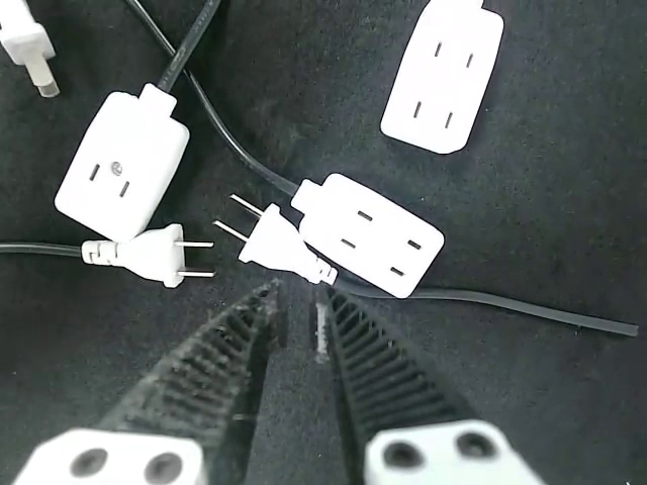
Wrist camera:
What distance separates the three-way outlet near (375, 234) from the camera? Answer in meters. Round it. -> The range from the camera to the three-way outlet near (375, 234) is 0.17 meters.
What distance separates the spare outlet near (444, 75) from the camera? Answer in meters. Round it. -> The range from the camera to the spare outlet near (444, 75) is 0.16 meters.
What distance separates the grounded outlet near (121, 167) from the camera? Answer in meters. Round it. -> The range from the camera to the grounded outlet near (121, 167) is 0.16 meters.
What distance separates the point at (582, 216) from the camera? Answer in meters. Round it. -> The range from the camera to the point at (582, 216) is 0.19 meters.
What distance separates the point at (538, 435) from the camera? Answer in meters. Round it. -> The range from the camera to the point at (538, 435) is 0.20 meters.
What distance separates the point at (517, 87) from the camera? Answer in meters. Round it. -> The range from the camera to the point at (517, 87) is 0.18 meters.
